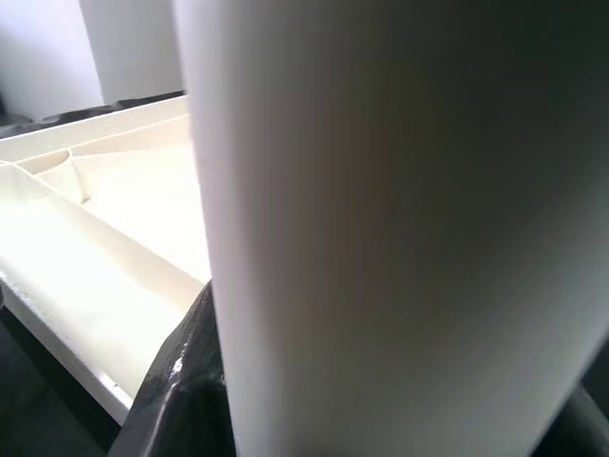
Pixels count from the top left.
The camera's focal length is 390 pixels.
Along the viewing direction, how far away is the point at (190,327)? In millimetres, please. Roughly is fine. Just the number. 67
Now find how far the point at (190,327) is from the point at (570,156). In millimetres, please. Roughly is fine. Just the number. 62
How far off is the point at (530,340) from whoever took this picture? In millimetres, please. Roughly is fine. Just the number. 57
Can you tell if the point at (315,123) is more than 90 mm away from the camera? no
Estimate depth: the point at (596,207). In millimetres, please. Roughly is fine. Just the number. 49
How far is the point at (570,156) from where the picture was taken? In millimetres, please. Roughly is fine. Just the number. 46
